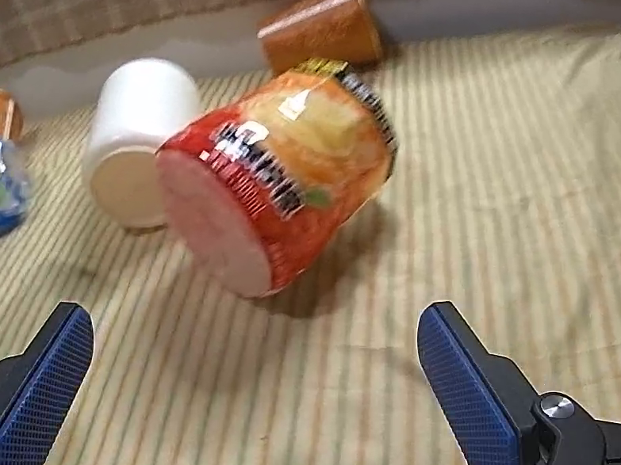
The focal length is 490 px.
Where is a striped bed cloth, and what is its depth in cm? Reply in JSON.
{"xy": [542, 245], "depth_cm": 20.0}
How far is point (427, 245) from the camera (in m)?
0.223
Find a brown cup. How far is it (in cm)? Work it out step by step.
Pixel: (320, 30)
Edges: (262, 56), (376, 18)
Size in the image = √((376 − 262)² + (56 − 18)²) = 120 px
True size ≈ 8.9 cm
Distance = focal length × true size / size in the image = 490 × 8.9 / 120 = 36.3 cm
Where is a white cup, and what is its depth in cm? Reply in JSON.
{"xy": [138, 142], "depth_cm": 24.9}
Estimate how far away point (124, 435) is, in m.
0.182
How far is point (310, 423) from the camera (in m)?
0.170
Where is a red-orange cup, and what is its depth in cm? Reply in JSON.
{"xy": [288, 172], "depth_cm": 18.7}
